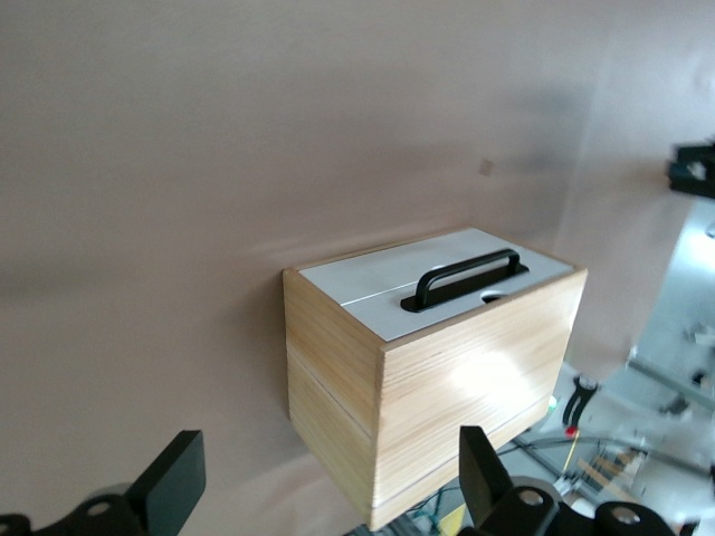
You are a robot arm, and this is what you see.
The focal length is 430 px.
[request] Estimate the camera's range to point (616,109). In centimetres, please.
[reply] Its depth is about 87.0 cm.
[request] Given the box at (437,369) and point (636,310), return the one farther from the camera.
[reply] Point (636,310) is farther.
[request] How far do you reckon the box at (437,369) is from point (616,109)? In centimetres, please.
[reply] Roughly 74.5 cm.
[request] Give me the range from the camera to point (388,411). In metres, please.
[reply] I'd estimate 0.425 m.
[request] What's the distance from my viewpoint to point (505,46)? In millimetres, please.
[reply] It's roughly 621 mm from the lens.
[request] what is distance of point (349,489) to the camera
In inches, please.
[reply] Roughly 20.3 in from the viewpoint.
